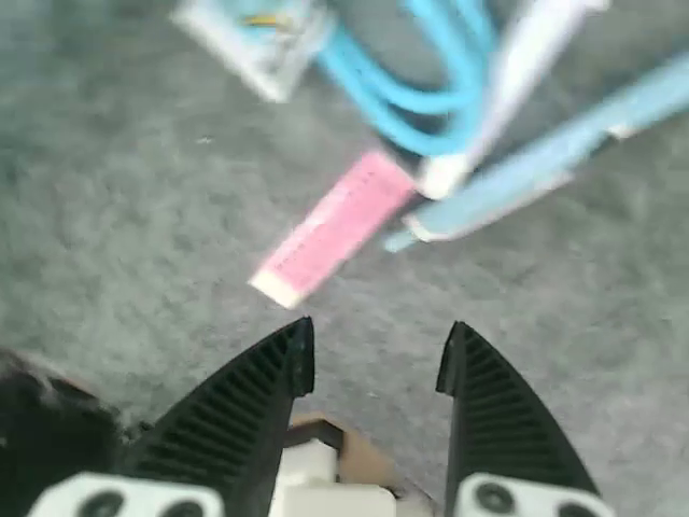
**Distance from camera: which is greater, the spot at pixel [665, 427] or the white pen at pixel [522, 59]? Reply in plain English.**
Of the two, the spot at pixel [665, 427] and the white pen at pixel [522, 59], the farther is the spot at pixel [665, 427].

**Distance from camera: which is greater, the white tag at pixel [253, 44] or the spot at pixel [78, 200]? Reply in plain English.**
Of the two, the white tag at pixel [253, 44] and the spot at pixel [78, 200], the farther is the spot at pixel [78, 200].

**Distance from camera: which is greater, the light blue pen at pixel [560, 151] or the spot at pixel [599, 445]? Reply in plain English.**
Of the two, the light blue pen at pixel [560, 151] and the spot at pixel [599, 445], the farther is the spot at pixel [599, 445].

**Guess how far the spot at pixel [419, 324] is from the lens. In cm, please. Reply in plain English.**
The range from the camera to the spot at pixel [419, 324] is 18.1cm.

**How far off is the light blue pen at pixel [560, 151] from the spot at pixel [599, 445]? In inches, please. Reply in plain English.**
The Euclidean distance from the spot at pixel [599, 445] to the light blue pen at pixel [560, 151] measures 5.4in.

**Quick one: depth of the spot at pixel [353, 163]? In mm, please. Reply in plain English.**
The spot at pixel [353, 163] sits 153mm from the camera.

